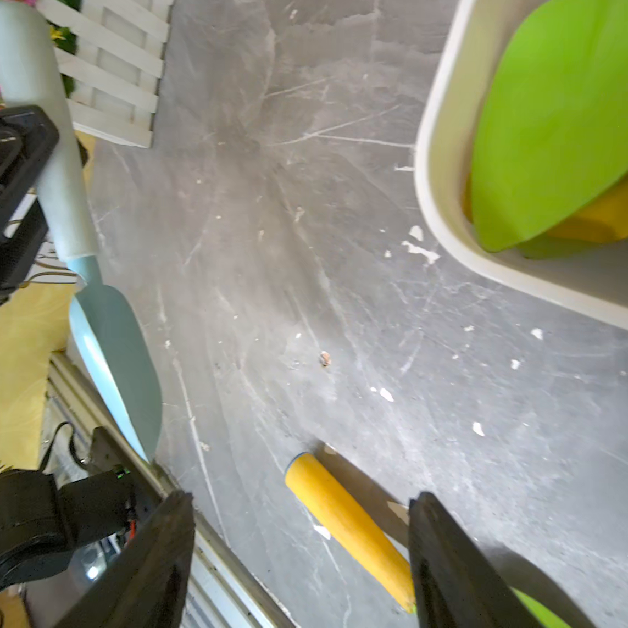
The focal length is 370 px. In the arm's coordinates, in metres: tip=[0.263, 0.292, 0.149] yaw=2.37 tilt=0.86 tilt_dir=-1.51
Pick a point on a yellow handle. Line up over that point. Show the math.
Yellow handle: pixel (317, 489)
Spot straight below the gripper: (466, 417)
Offset right in the image ~ -0.083 m
Offset up in the image ~ -0.050 m
Image right, in the arm's axes = (cos(yaw), sin(yaw)) = (cos(2.37), sin(2.37)) = (-0.717, 0.697)
Image up, in the arm's axes = (-sin(yaw), cos(yaw)) = (-0.697, -0.717)
Move = offset right * image right + offset up * image up = -0.083 * (-0.717, 0.697) + (-0.050) * (-0.697, -0.717) = (0.094, -0.022) m
New position = tip + move = (0.263, 0.292) + (0.094, -0.022) = (0.357, 0.270) m
Distance to move = sqrt(0.094**2 + (-0.022)**2) = 0.097 m
Lined up before the move (within 0.02 m)? 0.097 >= 0.02, so no
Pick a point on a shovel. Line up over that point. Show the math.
Shovel: pixel (35, 74)
Spot straight below the gripper: (466, 417)
Offset right in the image ~ -0.126 m
Offset up in the image ~ 0.147 m
Image right, in the arm's axes = (cos(yaw), sin(yaw)) = (cos(2.37), sin(2.37)) = (-0.717, 0.697)
Image up, in the arm's axes = (-sin(yaw), cos(yaw)) = (-0.697, -0.717)
Move = offset right * image right + offset up * image up = -0.126 * (-0.717, 0.697) + 0.147 * (-0.697, -0.717) = (-0.012, -0.193) m
New position = tip + move = (0.263, 0.292) + (-0.012, -0.193) = (0.251, 0.099) m
Distance to move = sqrt((-0.012)**2 + (-0.193)**2) = 0.193 m
Lined up before the move (within 0.02 m)? 0.193 >= 0.02, so no
